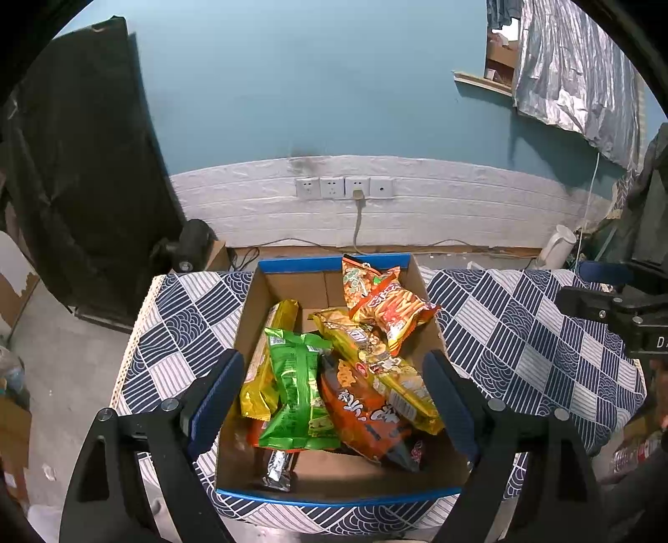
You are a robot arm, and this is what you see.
<question>Depth reading at pixel (223,219)?</question>
<answer>939mm</answer>
<question>Depth reading at pixel (274,348)?</question>
<answer>253mm</answer>
<question>Depth reading at pixel (442,317)?</question>
<answer>379mm</answer>
<question>Depth reading at pixel (179,389)?</question>
<answer>329mm</answer>
<question>Depth reading at pixel (220,372)?</question>
<answer>89mm</answer>
<question>Depth reading at pixel (414,199)?</question>
<answer>854mm</answer>
<question>Looking at this photo, what's the depth of pixel (216,423)?</question>
<answer>76mm</answer>
<question>In three-dimensional space, how far apart are pixel (414,199) and pixel (179,389)?</question>
<answer>884mm</answer>
